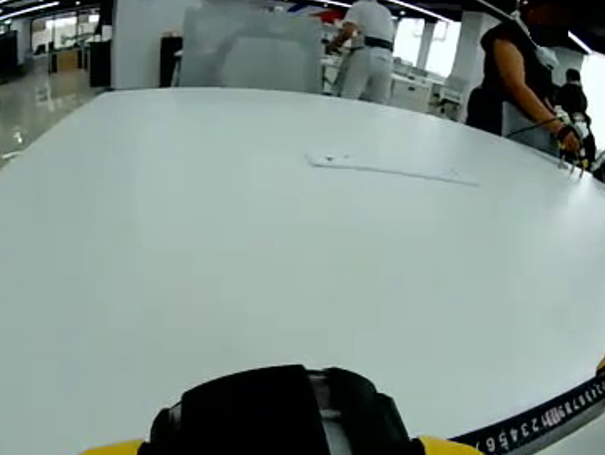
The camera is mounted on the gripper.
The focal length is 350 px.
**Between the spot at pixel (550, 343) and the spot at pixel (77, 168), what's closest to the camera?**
The spot at pixel (550, 343).

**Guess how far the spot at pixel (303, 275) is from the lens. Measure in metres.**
Approx. 0.264 m.

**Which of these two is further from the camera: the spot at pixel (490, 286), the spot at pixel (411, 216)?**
The spot at pixel (411, 216).

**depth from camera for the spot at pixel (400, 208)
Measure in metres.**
Approx. 0.402 m.

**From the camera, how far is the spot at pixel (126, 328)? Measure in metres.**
Approx. 0.191 m.

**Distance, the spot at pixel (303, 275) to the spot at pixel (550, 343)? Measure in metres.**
Approx. 0.222 m.

